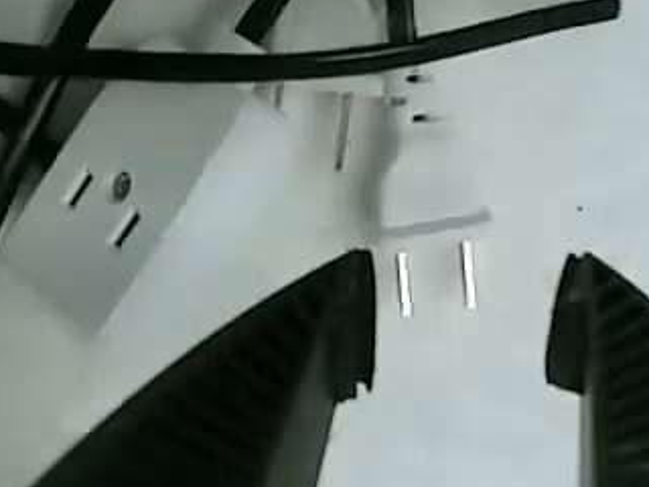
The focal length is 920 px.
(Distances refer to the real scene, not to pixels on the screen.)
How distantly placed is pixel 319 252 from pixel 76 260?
48 mm

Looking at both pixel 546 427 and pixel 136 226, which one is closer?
pixel 136 226

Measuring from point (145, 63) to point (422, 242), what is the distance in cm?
6.5

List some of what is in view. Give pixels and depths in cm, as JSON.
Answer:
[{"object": "socket", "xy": [118, 193], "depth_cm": 15.5}]

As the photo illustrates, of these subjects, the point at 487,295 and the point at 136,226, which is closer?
the point at 136,226

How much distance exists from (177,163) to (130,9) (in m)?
0.04

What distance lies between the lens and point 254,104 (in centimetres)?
17.3

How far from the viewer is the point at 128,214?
0.15m

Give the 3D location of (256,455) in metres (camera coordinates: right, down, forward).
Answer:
(-0.007, 0.021, 0.097)

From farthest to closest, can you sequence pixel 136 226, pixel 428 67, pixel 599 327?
pixel 428 67 > pixel 136 226 > pixel 599 327

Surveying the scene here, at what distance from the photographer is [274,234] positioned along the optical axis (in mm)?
181

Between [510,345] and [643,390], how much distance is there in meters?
0.09

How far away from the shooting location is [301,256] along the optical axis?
182 millimetres

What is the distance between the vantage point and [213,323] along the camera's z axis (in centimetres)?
18.4

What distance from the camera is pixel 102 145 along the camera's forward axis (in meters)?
0.15

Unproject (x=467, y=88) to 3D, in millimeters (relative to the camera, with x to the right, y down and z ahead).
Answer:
(28, -30, 176)

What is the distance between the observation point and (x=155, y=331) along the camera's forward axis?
18.4 centimetres

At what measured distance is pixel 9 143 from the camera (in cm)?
16.6
